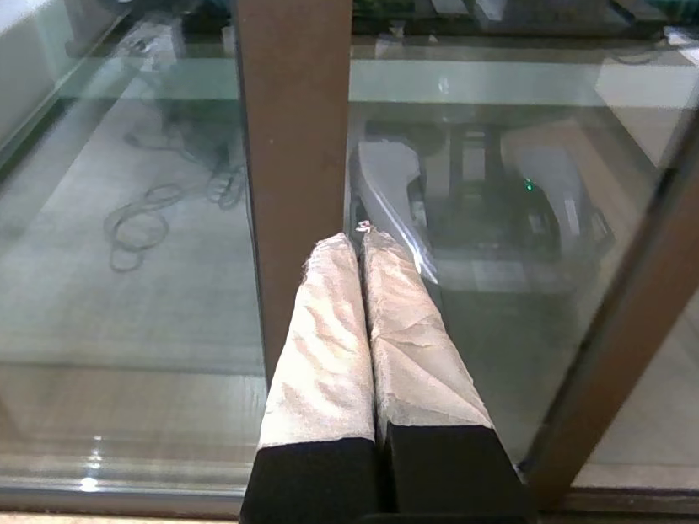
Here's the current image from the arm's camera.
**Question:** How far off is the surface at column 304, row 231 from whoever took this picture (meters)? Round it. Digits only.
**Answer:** 0.36

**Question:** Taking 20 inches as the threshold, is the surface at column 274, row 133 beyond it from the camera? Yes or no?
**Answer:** no

